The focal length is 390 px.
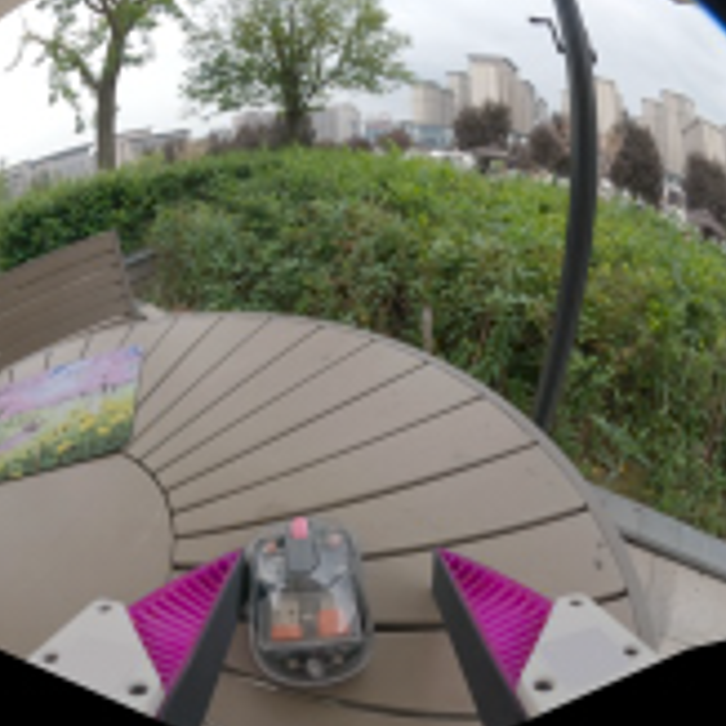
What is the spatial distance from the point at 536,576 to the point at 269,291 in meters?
2.209

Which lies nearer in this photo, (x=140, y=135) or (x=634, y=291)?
(x=634, y=291)

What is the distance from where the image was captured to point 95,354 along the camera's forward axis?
43.9 cm

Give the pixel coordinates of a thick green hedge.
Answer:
(425, 247)

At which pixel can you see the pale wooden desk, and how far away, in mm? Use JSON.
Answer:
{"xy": [113, 536], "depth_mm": 205}

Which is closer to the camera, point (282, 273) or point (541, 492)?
point (541, 492)

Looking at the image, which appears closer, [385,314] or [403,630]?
[403,630]

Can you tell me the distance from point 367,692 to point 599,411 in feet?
4.664

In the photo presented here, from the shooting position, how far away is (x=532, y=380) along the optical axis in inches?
58.33

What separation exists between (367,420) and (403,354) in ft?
0.408

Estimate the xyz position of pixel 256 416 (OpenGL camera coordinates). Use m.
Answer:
(-0.092, -0.045, -0.327)

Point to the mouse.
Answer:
(309, 594)

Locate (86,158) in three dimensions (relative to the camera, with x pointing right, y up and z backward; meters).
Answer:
(-3.565, 2.903, -3.602)

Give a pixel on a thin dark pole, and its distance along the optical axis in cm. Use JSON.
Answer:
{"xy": [581, 180], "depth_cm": 52.9}

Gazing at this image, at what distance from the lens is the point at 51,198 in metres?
2.176

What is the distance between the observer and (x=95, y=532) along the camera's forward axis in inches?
8.09

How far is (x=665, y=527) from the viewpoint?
1.023m

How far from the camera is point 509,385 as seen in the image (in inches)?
59.57

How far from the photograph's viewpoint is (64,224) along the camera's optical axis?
235.3 cm

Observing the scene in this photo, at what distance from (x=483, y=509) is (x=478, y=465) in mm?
44

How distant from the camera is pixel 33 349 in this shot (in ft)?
2.424
